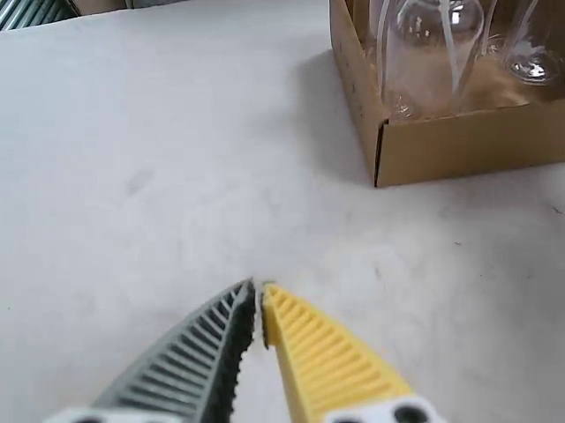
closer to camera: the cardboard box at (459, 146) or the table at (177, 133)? the cardboard box
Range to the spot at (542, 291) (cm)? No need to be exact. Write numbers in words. twenty-four centimetres
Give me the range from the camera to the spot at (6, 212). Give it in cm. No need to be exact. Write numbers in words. thirty-one centimetres
